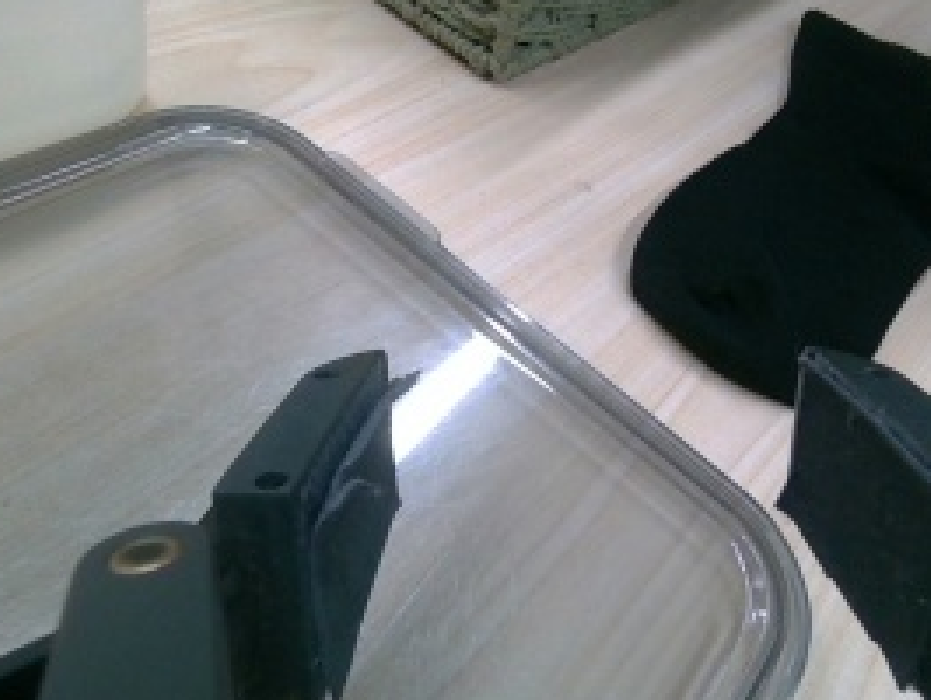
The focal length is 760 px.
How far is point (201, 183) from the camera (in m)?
0.20
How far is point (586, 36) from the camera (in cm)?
29.1
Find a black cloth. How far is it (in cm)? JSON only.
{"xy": [792, 243], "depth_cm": 24.8}
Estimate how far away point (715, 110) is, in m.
0.30
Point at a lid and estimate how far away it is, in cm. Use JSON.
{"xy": [61, 320], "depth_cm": 16.2}
